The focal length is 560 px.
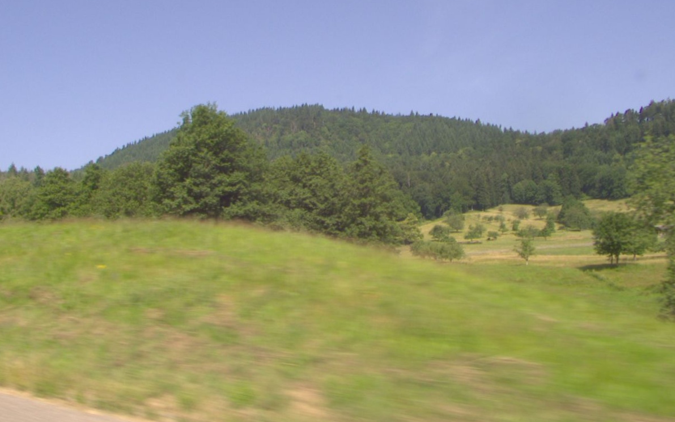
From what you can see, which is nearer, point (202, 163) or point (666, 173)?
point (666, 173)

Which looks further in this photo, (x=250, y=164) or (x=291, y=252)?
(x=250, y=164)

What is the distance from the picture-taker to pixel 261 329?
5700 millimetres

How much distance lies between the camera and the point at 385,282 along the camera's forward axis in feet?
23.5

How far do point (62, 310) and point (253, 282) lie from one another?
2431mm

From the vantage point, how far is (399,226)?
193 feet

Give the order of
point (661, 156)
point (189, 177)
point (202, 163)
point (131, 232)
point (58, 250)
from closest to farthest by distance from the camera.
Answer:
1. point (58, 250)
2. point (131, 232)
3. point (661, 156)
4. point (202, 163)
5. point (189, 177)

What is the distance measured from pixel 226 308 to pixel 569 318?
3984mm

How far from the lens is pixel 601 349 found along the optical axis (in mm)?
5325

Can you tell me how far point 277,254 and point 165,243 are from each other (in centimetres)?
229

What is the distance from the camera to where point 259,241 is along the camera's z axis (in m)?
9.92

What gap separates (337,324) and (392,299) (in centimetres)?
125

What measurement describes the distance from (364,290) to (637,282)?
84.8 m

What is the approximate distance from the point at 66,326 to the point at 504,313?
5.02 metres

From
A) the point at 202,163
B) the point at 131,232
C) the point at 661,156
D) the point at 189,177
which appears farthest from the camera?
the point at 189,177

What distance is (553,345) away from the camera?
208 inches

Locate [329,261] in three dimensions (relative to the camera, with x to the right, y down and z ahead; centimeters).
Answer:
(-14, 73, 825)

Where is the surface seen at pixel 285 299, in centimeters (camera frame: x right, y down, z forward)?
(-59, 95, 617)

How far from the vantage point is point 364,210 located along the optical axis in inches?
2413

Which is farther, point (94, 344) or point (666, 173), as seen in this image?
point (666, 173)

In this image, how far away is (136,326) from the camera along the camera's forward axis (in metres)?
5.81

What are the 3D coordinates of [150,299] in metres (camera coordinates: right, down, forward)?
(-2.26, 1.03, 6.50)

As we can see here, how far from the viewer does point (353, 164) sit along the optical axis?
59.5m
